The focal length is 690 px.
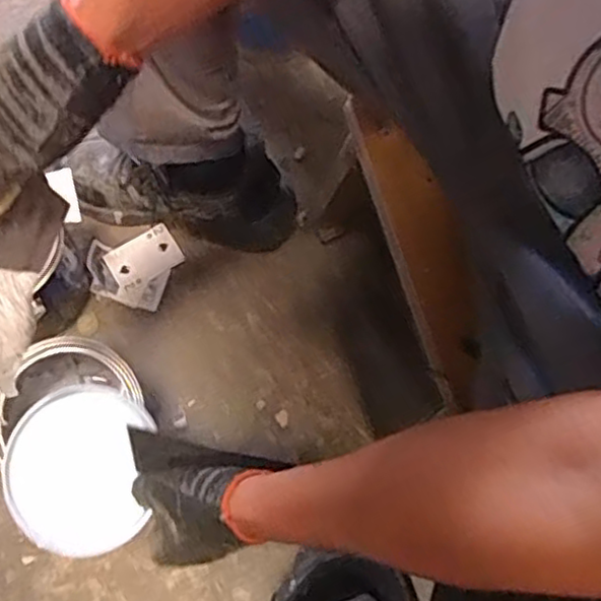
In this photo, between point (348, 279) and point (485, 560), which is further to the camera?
point (348, 279)

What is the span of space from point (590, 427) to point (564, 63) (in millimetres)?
160

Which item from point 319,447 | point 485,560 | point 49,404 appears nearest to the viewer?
point 485,560

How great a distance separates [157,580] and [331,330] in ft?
1.110

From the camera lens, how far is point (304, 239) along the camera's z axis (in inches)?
32.97

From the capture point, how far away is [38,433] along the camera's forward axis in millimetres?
574

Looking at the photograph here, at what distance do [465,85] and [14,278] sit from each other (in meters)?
0.298

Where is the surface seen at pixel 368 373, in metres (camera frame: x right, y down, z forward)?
(0.070, 0.083, 0.801)

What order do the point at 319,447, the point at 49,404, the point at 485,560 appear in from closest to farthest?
the point at 485,560
the point at 49,404
the point at 319,447

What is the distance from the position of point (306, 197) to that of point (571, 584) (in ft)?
2.013

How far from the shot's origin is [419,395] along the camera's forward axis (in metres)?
0.786

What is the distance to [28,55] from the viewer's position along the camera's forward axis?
1.087ft

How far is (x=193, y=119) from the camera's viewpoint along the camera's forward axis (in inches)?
25.97

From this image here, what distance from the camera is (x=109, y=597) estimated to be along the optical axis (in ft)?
2.285

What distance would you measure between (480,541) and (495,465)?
35 millimetres

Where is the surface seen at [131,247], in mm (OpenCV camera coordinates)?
(-207, -64, 818)

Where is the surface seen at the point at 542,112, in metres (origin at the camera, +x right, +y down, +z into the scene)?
(0.111, -0.088, 0.356)

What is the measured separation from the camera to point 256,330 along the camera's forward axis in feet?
2.670

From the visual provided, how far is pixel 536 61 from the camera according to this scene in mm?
345

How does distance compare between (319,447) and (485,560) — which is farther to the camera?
(319,447)

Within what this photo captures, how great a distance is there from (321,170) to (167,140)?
0.802ft

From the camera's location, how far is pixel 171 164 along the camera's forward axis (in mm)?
707
